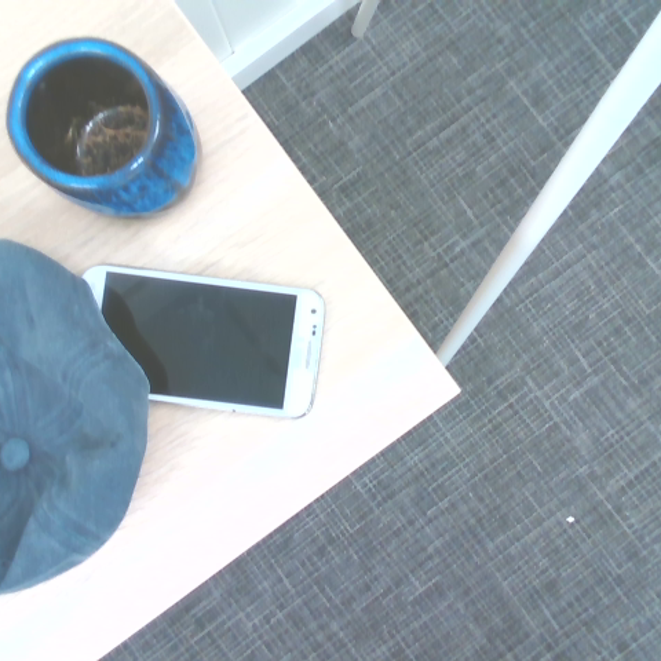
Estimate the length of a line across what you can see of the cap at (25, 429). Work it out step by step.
Physical size ≈ 15.4 cm
Opposite edges: (25, 247), (25, 587)
Size in the image = 587 - 247 = 340 px
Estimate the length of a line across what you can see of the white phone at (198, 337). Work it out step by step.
Physical size ≈ 6.6 cm
Opposite edges: (191, 405), (206, 277)
Size in the image = √((206 - 191)² + (405 - 277)²) = 129 px
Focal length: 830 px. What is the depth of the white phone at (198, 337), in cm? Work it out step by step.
Depth = focal length × physical size / size in the image = 830 × 6.6 / 129 = 42.5 cm
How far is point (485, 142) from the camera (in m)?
1.15
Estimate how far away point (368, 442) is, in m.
0.43
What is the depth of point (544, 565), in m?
1.11
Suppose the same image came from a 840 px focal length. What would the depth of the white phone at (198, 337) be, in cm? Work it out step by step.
Depth = focal length × physical size / size in the image = 840 × 6.6 / 129 = 43.0 cm
